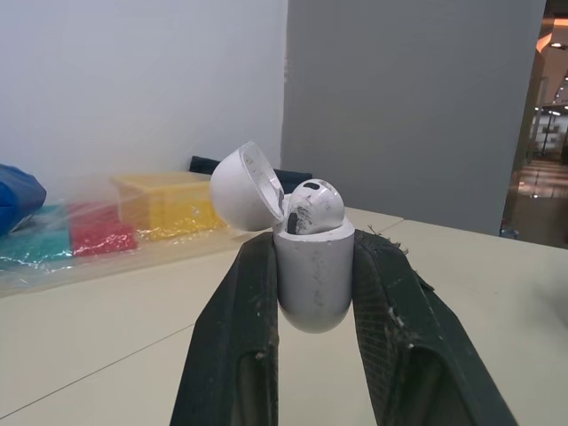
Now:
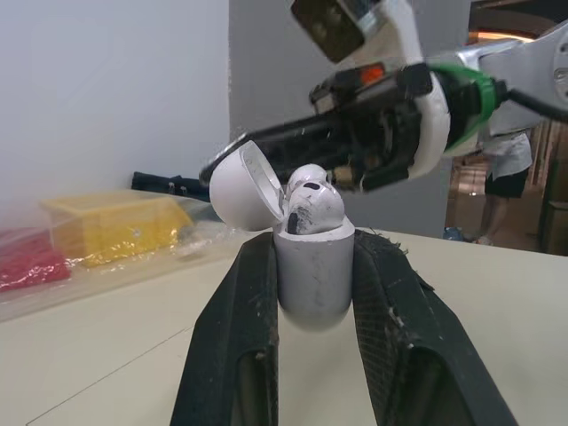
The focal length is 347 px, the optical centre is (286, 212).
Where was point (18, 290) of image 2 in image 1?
[96, 254]
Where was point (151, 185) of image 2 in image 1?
[207, 168]
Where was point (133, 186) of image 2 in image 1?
[191, 169]
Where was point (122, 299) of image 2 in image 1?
[185, 269]
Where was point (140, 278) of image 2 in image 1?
[200, 252]
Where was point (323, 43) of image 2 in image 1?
moved
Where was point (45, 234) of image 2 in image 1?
[117, 207]
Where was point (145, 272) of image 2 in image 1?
[203, 247]
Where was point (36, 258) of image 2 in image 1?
[112, 227]
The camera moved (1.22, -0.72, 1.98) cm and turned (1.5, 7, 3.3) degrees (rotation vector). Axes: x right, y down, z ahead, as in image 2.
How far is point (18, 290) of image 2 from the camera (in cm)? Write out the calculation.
Match in image 1: (96, 254)
Lens distortion: too large to triangulate
Estimated depth ≈ 36.2 cm
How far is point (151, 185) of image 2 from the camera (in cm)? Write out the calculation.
Match in image 1: (207, 168)
Lens distortion: small
Corrected for the turn = (207, 168) rotated by (-1.5, -7, -3.3) degrees = (159, 182)
Disparity in x = 159 − 151 = 8 px, too small to triangulate
Estimated depth ≈ 68.7 cm
